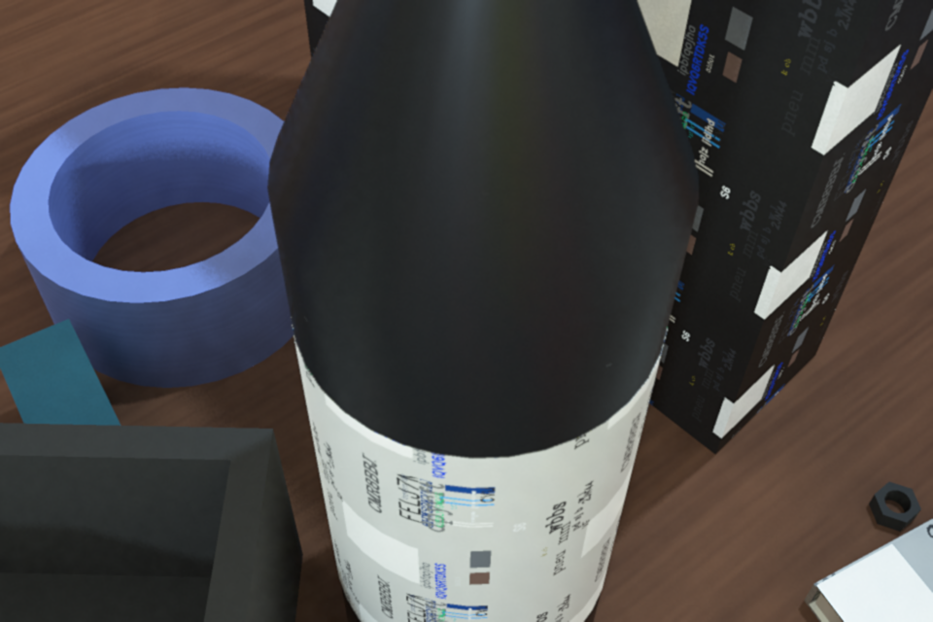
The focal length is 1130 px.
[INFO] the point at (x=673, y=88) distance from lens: 29.2 cm.
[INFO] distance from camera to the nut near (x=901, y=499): 36.6 cm.
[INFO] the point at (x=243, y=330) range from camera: 38.3 cm.
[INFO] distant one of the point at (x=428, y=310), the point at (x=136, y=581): The point at (x=136, y=581).
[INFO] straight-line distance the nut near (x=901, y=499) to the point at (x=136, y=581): 24.4 cm.
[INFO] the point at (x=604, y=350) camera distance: 18.9 cm.
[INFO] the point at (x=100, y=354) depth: 38.5 cm.
